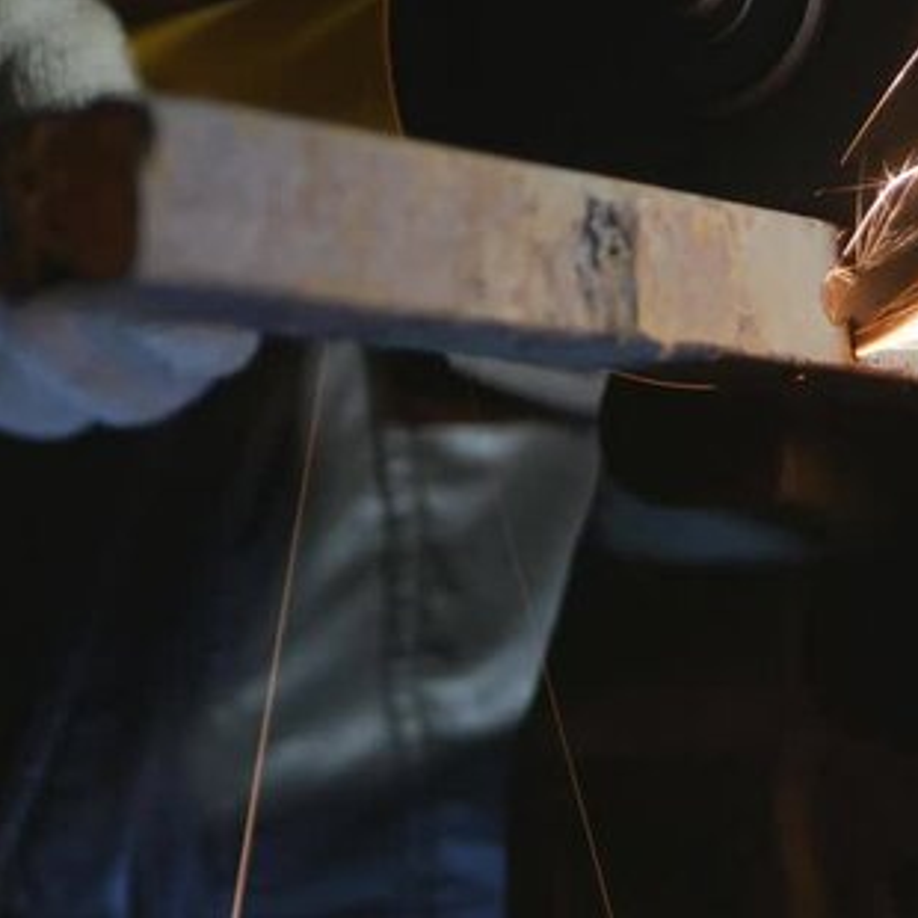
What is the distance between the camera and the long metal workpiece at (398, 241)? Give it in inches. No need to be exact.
36 in
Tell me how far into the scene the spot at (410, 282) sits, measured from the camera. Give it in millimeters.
918 mm
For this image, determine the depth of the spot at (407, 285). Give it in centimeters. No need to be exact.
92 cm
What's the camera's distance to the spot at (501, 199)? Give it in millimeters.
949 mm
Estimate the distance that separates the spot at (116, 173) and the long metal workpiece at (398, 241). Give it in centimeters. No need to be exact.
10 cm
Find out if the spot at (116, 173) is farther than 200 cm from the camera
no
